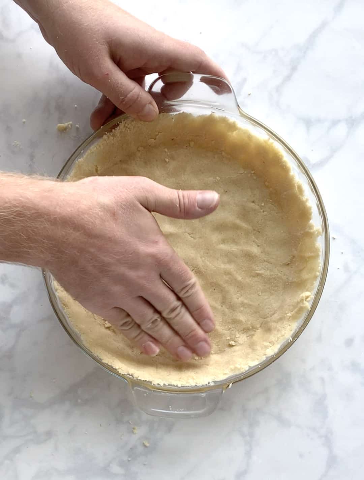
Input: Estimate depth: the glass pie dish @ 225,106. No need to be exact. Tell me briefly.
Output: Around 64 centimeters.
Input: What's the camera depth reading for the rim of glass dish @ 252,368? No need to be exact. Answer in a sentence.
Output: It's about 63 centimeters away.
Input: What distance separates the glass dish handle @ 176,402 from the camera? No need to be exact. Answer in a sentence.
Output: It's roughly 63 centimeters from the lens.
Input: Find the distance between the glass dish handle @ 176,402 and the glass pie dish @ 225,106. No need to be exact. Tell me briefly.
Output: approx 26 centimeters
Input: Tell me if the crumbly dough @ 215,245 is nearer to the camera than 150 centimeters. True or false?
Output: True
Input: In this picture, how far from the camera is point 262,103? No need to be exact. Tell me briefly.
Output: 67 centimeters from the camera.
